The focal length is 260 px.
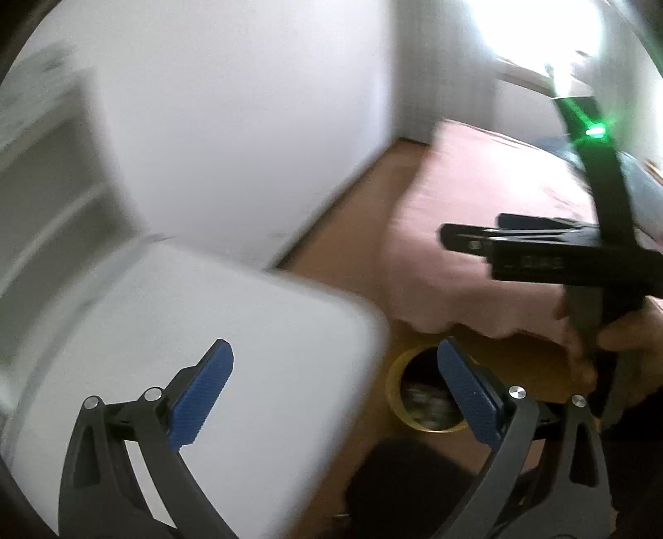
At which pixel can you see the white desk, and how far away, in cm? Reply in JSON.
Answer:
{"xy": [276, 359], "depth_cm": 19.5}

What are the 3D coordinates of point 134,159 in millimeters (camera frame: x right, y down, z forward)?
(-469, -260, 425)

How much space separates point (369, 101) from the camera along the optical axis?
1.556 meters

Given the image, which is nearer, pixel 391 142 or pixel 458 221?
pixel 458 221

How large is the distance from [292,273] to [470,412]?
3.734 feet

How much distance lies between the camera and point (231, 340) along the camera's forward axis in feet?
0.684

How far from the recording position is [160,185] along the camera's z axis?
524 millimetres

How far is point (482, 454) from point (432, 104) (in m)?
2.784

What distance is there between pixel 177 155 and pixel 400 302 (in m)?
0.756

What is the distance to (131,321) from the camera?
0.733 ft

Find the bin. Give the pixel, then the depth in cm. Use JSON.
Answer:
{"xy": [394, 384], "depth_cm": 54.4}

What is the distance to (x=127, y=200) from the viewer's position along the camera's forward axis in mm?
447

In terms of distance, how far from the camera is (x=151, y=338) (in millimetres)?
208

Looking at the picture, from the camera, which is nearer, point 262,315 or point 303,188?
point 262,315

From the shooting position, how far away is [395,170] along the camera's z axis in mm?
1961

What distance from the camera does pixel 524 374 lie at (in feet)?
2.265

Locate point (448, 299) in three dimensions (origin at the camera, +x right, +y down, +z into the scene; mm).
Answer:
(291, 77, 581)

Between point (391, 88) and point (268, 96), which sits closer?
point (268, 96)

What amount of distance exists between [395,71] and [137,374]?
8.900 ft
